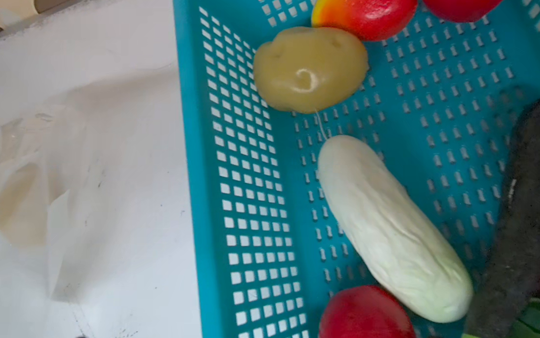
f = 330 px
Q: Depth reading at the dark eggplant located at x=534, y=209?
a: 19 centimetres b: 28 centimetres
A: a
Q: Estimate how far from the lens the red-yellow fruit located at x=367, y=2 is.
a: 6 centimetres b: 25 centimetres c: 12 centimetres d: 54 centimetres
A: b
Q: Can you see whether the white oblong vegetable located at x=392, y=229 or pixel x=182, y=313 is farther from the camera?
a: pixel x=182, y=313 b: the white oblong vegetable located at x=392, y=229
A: a
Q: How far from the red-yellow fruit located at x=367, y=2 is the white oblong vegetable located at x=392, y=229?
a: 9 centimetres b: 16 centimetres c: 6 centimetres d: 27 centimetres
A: b
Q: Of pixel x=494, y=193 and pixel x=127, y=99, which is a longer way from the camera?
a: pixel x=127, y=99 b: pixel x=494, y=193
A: a
